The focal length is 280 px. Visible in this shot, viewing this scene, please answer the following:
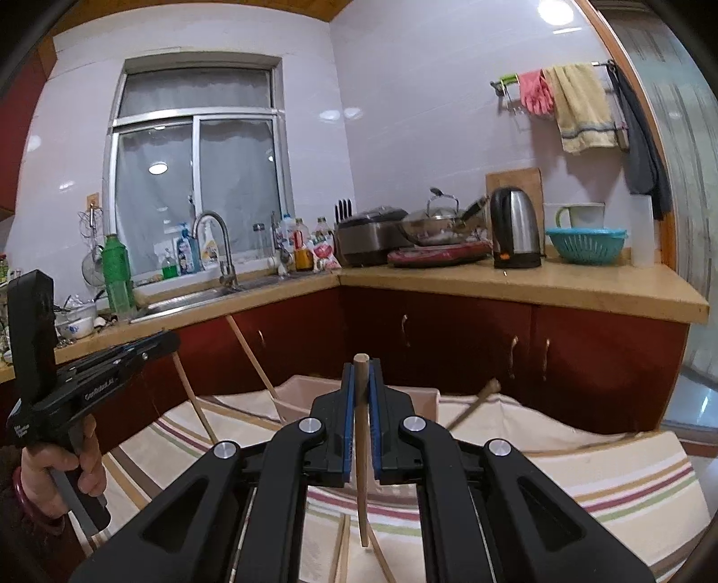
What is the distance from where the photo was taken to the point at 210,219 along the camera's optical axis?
49.16 inches

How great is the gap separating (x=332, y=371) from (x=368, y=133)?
4.608 ft

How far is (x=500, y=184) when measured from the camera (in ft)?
3.124

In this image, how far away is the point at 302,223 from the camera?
1.353m

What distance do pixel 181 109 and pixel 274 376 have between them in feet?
5.171

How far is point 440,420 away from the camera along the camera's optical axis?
43.9 centimetres

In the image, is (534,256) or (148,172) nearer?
(534,256)

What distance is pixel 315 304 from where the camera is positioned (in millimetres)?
997

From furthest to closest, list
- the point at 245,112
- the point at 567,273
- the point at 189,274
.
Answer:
1. the point at 245,112
2. the point at 189,274
3. the point at 567,273

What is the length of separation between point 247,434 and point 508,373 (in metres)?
0.582

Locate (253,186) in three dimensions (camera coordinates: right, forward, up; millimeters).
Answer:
(-654, 1489, 712)

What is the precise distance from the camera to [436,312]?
2.351ft

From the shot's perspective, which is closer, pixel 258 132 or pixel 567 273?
pixel 567 273

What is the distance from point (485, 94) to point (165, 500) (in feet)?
4.595

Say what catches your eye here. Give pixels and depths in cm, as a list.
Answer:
- beige holder (422,398): 27.9 cm

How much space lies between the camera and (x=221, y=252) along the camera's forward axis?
1.312m

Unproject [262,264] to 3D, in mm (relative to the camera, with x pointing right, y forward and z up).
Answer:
(-525, 1397, 202)

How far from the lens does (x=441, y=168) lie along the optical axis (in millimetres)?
1186
